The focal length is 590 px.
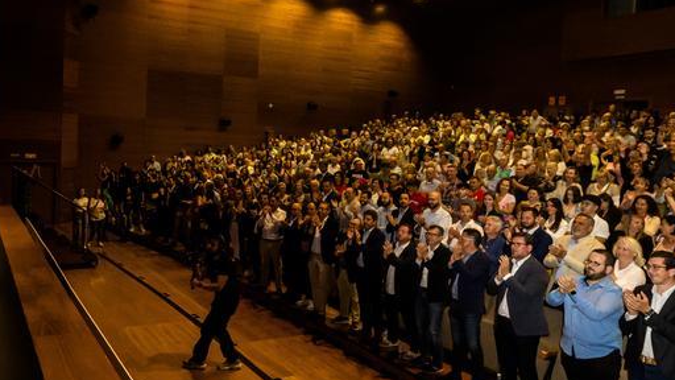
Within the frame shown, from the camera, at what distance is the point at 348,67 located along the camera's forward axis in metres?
18.9

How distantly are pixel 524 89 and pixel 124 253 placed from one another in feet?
41.0

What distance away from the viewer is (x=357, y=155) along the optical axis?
11.9 metres

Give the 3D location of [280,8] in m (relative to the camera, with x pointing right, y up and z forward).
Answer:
(-1.72, 5.33, 17.39)

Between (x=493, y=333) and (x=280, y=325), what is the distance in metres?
2.96

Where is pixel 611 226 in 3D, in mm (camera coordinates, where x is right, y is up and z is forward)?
(2538, -341, 5729)

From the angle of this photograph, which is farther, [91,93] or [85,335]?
[91,93]

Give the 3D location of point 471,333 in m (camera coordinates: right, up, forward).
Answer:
(1.14, -1.24, 5.20)

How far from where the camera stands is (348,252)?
6655mm

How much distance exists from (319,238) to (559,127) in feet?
18.8

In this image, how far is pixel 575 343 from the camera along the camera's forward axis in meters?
4.07

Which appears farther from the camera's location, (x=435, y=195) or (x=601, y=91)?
(x=601, y=91)

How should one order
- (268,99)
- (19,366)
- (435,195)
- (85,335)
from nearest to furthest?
(19,366) → (85,335) → (435,195) → (268,99)

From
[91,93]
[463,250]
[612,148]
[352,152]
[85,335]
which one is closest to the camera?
[85,335]

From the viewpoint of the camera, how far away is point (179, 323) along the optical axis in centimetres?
677

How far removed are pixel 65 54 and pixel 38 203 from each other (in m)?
3.29

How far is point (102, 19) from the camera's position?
14419mm

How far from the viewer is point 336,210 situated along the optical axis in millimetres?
7359

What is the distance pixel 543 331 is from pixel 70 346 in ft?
10.8

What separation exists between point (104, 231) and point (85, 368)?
9.06 metres

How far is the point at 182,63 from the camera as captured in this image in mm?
15738

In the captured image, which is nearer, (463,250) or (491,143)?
(463,250)

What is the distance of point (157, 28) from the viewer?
50.1 feet
